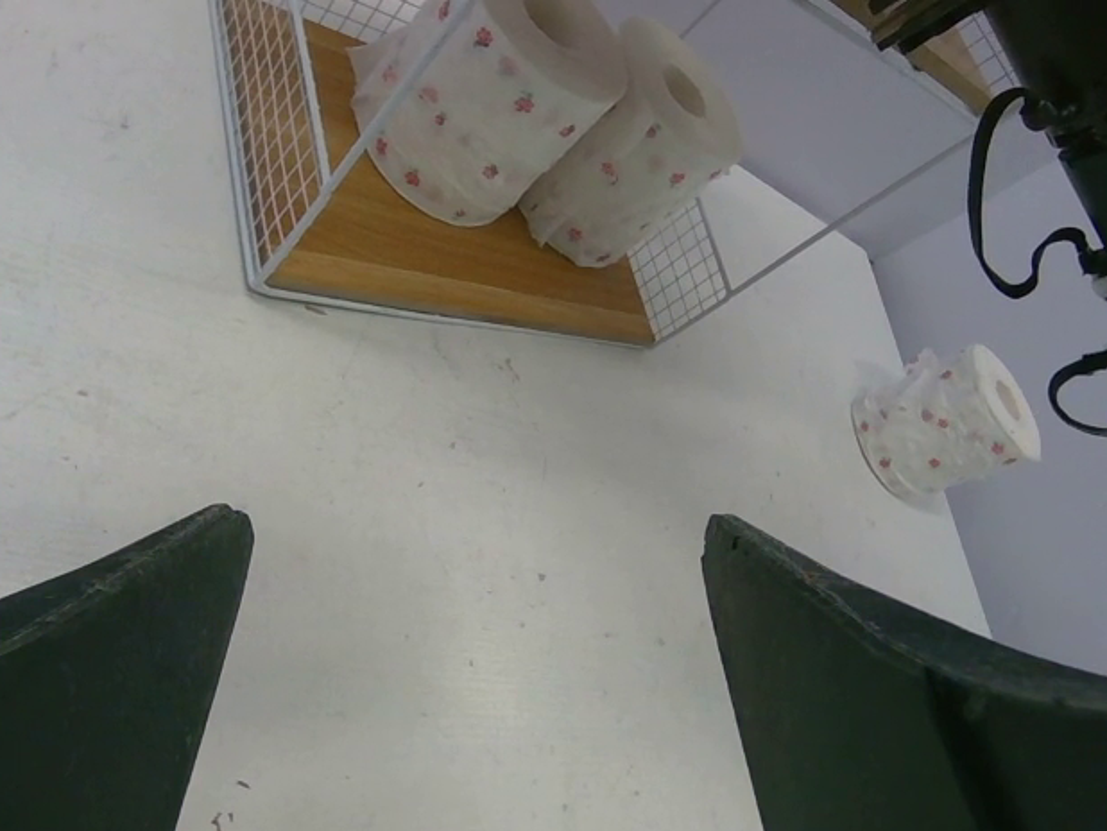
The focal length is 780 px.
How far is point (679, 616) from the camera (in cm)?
48.1
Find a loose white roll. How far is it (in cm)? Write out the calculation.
Pixel: (948, 421)
Edge pixels: (867, 465), (1017, 385)
Size in pixels = √((1017 − 867)² + (465 − 385)²) = 170 px
Physical size ≈ 14.8 cm
Distance = focal length × physical size / size in pixels = 780 × 14.8 / 170 = 67.9 cm
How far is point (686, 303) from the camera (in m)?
0.63
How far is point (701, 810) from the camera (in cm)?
43.0
